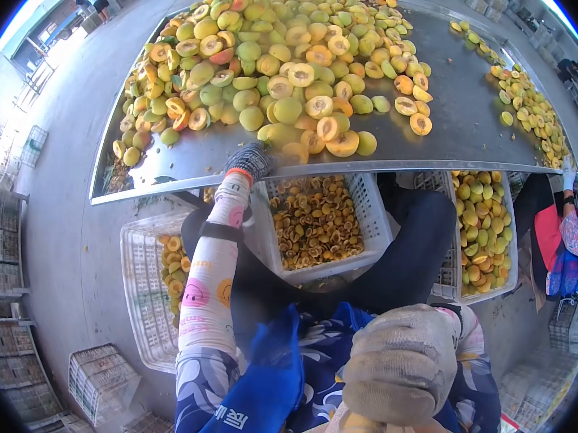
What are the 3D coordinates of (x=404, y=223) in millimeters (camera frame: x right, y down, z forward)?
(274, 17, 474)

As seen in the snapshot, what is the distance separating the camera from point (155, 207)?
938 millimetres

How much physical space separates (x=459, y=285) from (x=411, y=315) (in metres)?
0.614

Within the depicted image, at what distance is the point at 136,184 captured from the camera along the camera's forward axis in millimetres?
518

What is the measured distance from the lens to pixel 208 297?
0.268 meters

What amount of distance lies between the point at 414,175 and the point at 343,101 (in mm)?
623

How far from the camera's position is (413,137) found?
0.493 metres

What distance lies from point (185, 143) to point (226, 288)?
42.1cm

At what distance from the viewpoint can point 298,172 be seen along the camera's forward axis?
423 millimetres

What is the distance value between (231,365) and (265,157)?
1.091 ft

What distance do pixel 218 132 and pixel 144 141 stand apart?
0.255 meters

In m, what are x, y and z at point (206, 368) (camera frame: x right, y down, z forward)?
(-0.090, 0.166, 0.186)

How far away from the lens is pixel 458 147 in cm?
46.8

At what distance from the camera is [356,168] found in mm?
418

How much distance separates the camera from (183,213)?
0.626 m

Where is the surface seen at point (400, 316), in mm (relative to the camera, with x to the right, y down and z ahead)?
(73, 66, 122)

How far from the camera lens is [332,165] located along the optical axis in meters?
0.421

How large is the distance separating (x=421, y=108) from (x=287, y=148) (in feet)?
1.279
